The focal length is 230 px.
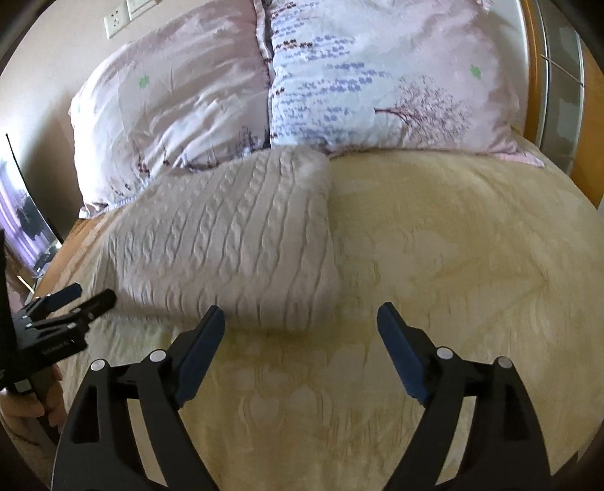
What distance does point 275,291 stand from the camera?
0.391 ft

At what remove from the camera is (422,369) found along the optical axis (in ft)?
0.207

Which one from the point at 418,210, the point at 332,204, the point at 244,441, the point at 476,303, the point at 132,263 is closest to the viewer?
the point at 244,441

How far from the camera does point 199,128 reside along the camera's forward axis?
304 millimetres

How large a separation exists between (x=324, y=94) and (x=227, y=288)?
27.1cm

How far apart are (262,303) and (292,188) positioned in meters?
0.098

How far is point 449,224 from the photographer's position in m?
0.183

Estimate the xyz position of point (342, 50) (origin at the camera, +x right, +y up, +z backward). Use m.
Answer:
(0.055, 0.262, -0.226)

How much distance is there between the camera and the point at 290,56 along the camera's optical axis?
257 millimetres

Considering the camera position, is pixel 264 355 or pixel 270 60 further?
pixel 270 60

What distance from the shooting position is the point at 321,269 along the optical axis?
12.5 cm

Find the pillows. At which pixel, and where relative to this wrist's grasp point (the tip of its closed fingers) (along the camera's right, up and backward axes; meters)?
(286, 83), offset (-0.023, 0.267, -0.142)

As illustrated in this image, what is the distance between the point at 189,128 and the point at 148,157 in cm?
9.8

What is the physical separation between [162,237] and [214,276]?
7.3 centimetres

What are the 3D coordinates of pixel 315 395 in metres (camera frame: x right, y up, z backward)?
(0.008, -0.085, -0.112)

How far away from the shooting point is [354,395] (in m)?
0.108

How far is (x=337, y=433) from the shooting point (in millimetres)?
93

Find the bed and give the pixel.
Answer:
(453,264)

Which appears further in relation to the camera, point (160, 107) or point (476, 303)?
point (160, 107)
